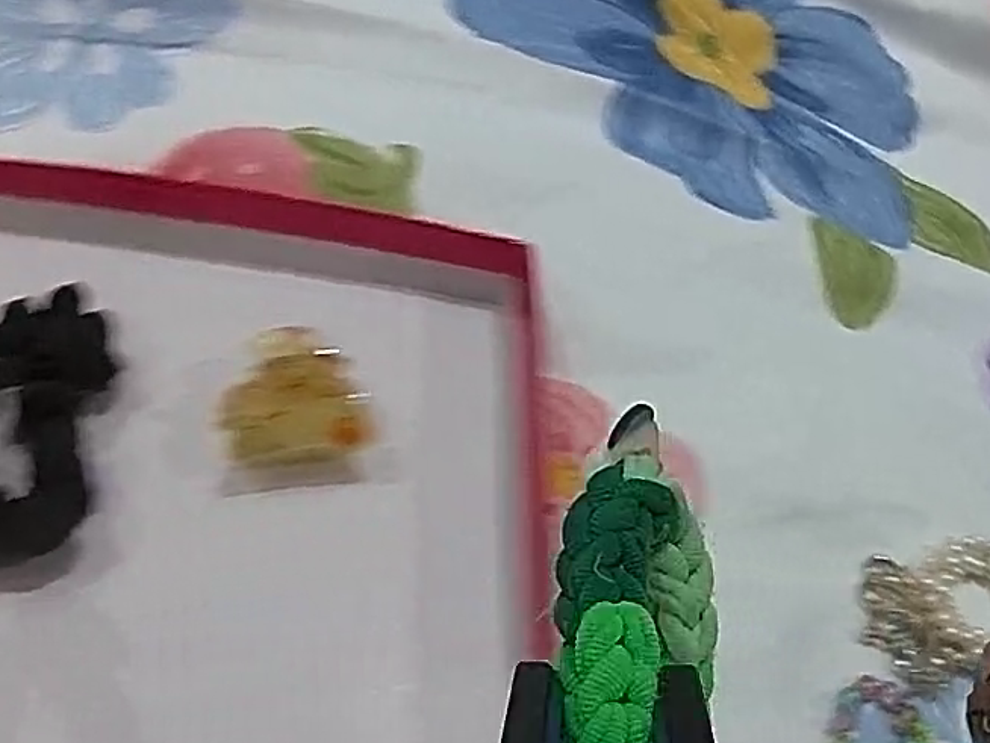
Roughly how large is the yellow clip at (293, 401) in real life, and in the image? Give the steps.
Real size ≈ 4.4 cm
Endpoints: (286, 327), (301, 485)
Size in pixels = √((301 − 286)² + (485 − 327)²) = 159 px
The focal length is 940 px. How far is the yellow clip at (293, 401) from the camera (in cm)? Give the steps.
Distance from the camera = focal length × real size / size in pixels = 940 × 4.4 / 159 = 26.0 cm
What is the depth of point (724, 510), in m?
0.303
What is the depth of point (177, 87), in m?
0.306
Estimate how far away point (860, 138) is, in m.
0.504
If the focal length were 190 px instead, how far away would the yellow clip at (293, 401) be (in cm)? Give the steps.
Distance from the camera = focal length × real size / size in pixels = 190 × 4.4 / 159 = 5.3 cm
